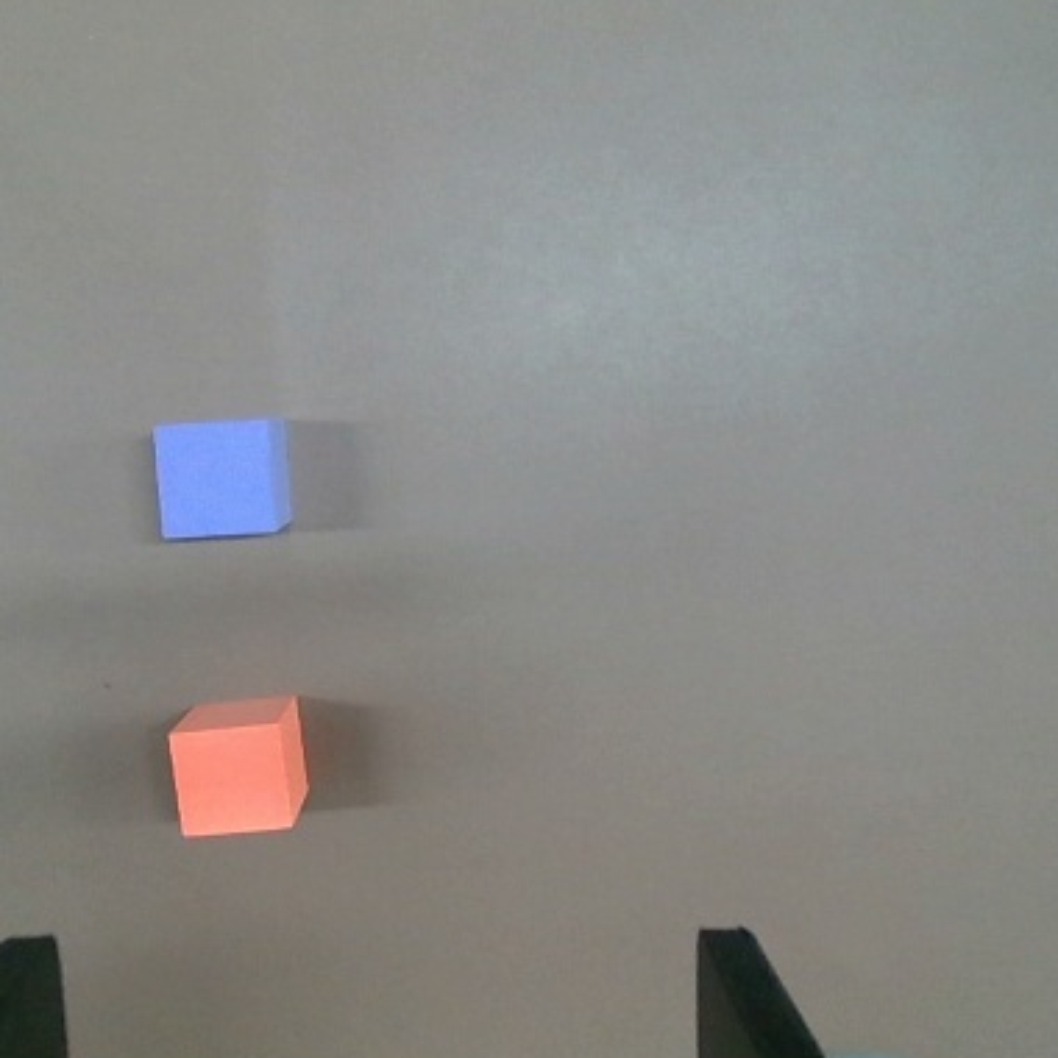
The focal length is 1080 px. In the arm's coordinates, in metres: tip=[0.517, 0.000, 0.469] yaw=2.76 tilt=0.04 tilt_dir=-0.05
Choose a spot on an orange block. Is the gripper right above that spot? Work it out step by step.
Orange block: pixel (238, 767)
Spot straight below the gripper: (457, 555)
Error right in the picture ≈ -0.122 m
Error up in the picture ≈ -0.110 m
Picture right, in the arm's axes = (cos(yaw), sin(yaw)) = (cos(2.76), sin(2.76)) = (-0.928, 0.372)
Picture up, in the arm's axes = (-sin(yaw), cos(yaw)) = (-0.372, -0.928)
Move = error right * picture right + error up * picture up = -0.122 * (-0.928, 0.372) + (-0.110) * (-0.372, -0.928) = (0.154, 0.057) m
New position = tip + move = (0.517, 0.000) + (0.154, 0.057) = (0.671, 0.057) m
Distance to move = sqrt(0.154^2 + 0.057^2) = 0.164 m
Lined up (within 0.02 m)? 0.164 >= 0.02, so no
